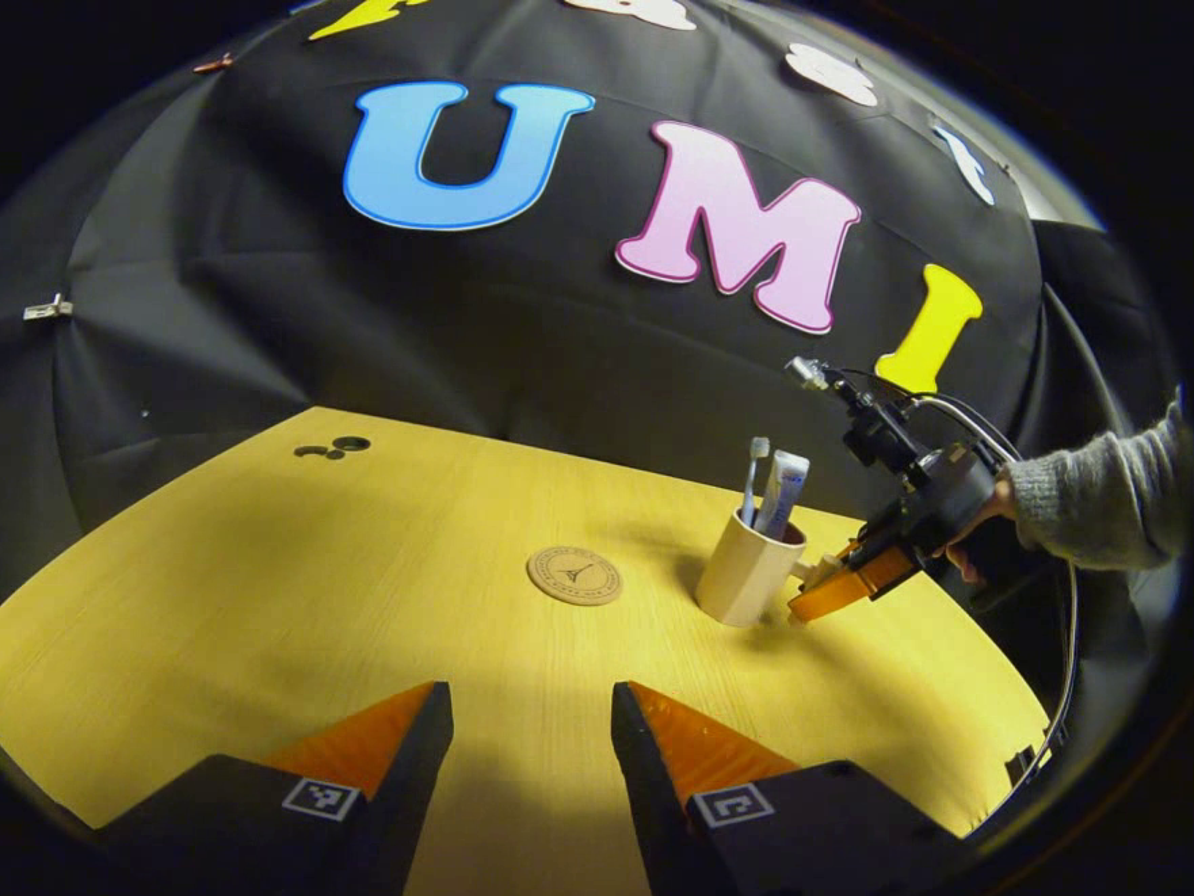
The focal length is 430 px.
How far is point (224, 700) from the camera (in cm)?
17.9
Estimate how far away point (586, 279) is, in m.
0.508
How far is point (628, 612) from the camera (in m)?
0.379
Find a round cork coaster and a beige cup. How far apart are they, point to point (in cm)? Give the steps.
Round cork coaster: pixel (569, 571), depth ≈ 41.2 cm
Beige cup: pixel (755, 560), depth ≈ 35.9 cm
Difference across the image ≈ 16.9 cm
Depth difference = 41.2 - 35.9 = 5.3 cm
Distance = sqrt(difference across the image^2 + depth difference^2) = sqrt(16.9^2 + 5.3^2) = 17.7 cm
